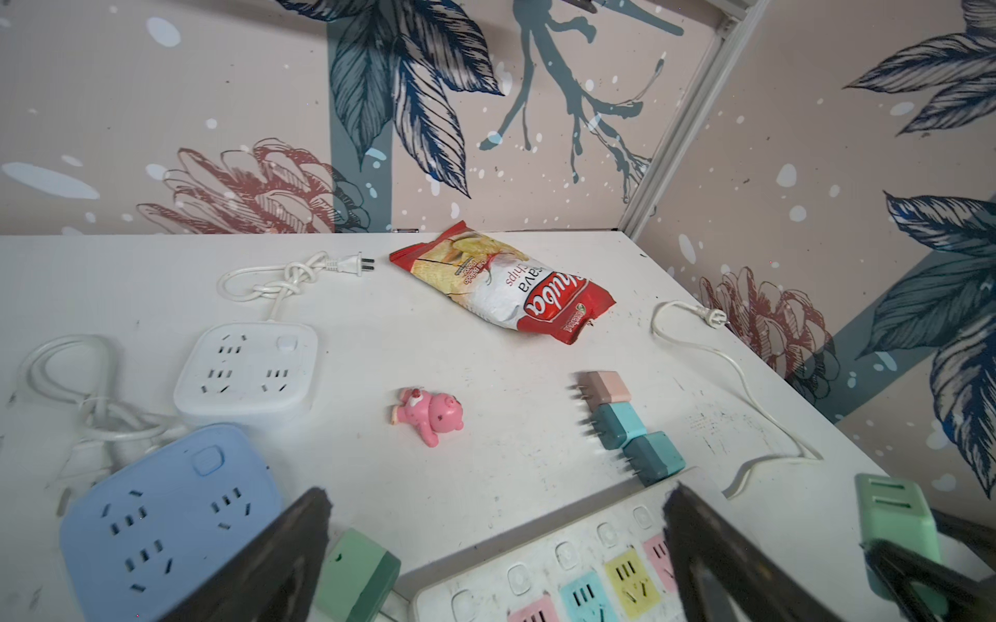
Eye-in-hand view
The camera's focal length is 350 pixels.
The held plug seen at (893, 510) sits 224 mm from the gripper's fingertips.
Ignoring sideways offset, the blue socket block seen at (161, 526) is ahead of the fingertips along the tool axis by 76 mm.
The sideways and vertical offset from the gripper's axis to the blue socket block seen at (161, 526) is 205 mm left and 125 mm down.
